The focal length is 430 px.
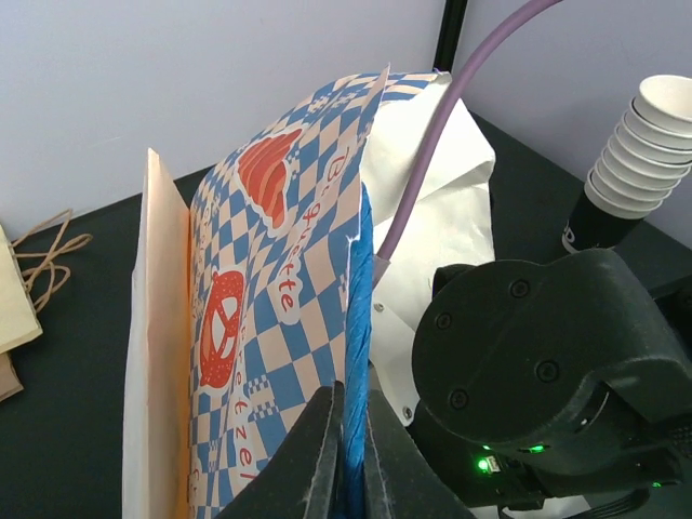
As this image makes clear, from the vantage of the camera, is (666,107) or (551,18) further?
(551,18)

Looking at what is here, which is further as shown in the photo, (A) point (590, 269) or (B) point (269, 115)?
(B) point (269, 115)

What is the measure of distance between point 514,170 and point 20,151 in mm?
707

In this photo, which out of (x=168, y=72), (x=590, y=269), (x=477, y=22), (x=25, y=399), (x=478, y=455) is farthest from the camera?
(x=477, y=22)

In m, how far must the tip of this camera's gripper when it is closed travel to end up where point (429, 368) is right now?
0.050

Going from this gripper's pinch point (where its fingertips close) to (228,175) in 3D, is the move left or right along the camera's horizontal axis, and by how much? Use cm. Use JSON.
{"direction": "left", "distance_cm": 6.6}

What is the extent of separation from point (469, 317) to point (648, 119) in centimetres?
42.8

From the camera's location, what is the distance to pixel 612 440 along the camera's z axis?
127mm

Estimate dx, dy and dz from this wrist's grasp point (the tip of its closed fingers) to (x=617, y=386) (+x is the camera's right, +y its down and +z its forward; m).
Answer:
(0.069, -0.001, 0.013)

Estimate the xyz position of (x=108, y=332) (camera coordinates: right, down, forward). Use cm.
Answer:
(-27.4, 8.0, 48.2)

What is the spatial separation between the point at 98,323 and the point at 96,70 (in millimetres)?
306

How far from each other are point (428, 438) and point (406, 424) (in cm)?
1.3

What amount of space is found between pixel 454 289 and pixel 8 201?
62.9 centimetres

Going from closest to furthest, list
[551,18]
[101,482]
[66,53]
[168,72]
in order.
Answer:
[101,482] → [66,53] → [168,72] → [551,18]

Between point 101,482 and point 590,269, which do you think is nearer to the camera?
point 590,269

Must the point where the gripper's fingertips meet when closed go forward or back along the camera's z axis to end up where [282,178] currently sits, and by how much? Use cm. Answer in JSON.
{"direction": "forward", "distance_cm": 8.5}

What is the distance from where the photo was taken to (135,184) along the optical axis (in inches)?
25.07

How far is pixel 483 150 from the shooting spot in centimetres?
23.2

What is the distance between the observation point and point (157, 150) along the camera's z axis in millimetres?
624

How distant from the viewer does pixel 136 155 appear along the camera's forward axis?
608mm

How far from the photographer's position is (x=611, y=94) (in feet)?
2.124

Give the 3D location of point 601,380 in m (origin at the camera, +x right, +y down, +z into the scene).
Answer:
(0.064, 0.030, 0.106)

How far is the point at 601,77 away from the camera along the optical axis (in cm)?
64.8

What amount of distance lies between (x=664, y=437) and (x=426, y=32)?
0.830 meters

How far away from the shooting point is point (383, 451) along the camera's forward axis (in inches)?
2.47

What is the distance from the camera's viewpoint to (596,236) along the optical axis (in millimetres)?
545

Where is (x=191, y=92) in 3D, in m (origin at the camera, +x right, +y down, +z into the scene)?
(-0.221, -0.241, 0.598)
